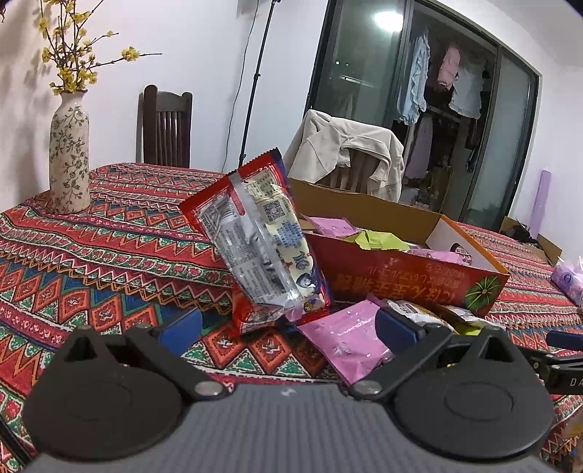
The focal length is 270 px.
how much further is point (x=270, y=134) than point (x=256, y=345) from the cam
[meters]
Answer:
1.58
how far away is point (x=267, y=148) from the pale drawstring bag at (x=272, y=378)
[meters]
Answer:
not in this picture
